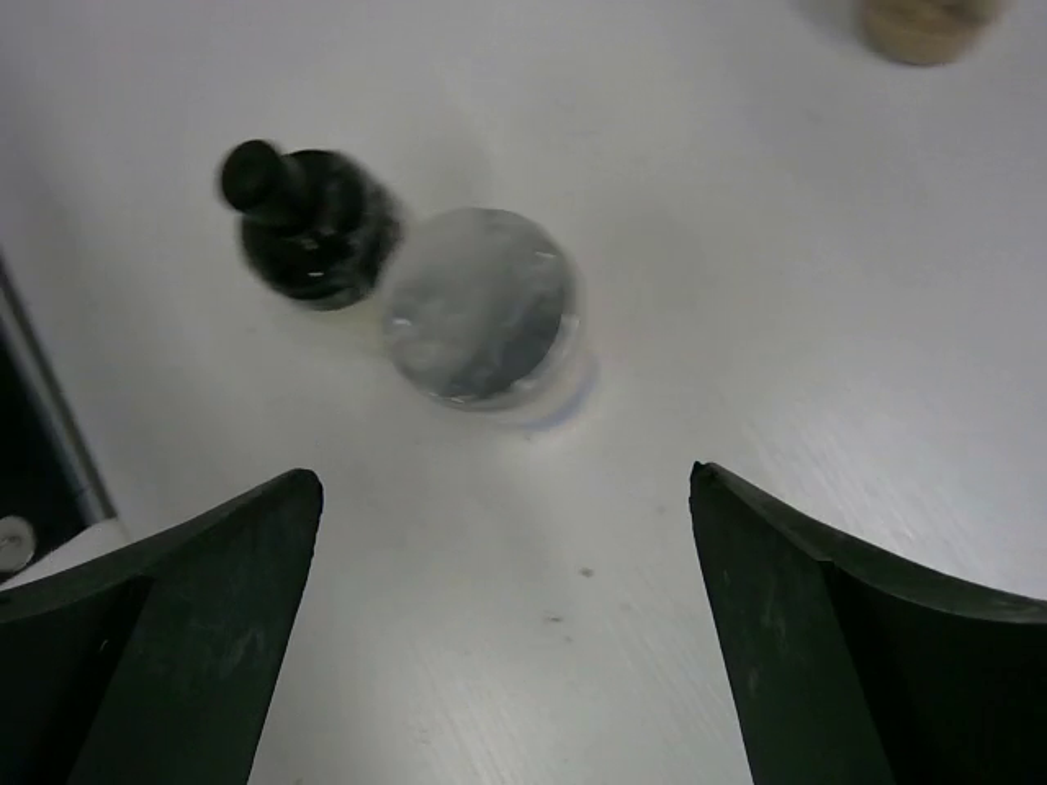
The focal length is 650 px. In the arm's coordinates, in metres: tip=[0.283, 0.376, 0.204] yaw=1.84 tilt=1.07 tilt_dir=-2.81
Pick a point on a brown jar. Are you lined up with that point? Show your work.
Brown jar: pixel (910, 31)
Going straight down, the gripper lands at: (561, 502)
Error right in the picture ≈ 0.169 m
Error up in the picture ≈ 0.212 m
Picture right, in the arm's axes = (cos(yaw), sin(yaw)) = (cos(1.84), sin(1.84)) = (-0.266, 0.964)
Picture up, in the arm's axes = (-sin(yaw), cos(yaw)) = (-0.964, -0.266)
Move = error right · picture right + error up · picture up = 0.169 · (-0.266, 0.964) + 0.212 · (-0.964, -0.266) = (-0.249, 0.107) m
New position = tip + move = (0.283, 0.376) + (-0.249, 0.107) = (0.034, 0.483) m
Distance to move = √((-0.249)² + 0.107²) = 0.271 m
Lined up (within 0.02 m)? 0.271 ≥ 0.02, so no
